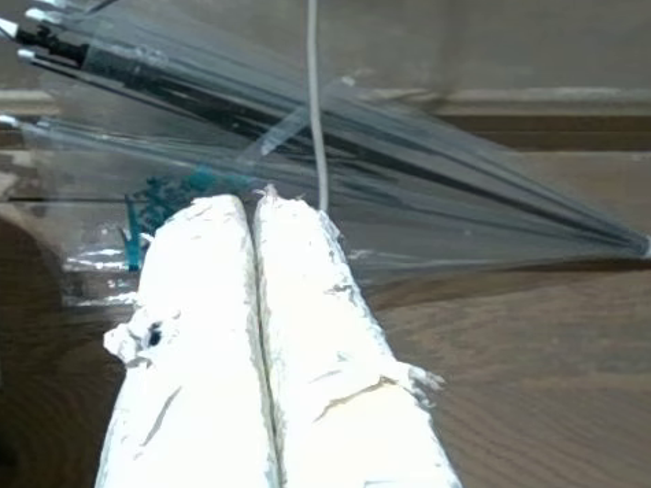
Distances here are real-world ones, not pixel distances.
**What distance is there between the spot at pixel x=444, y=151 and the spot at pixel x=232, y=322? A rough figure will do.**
Just about 0.65 meters.

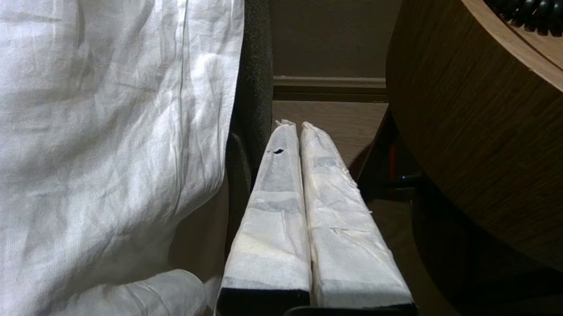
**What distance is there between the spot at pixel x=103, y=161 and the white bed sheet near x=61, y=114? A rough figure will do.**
Just about 0.03 meters.

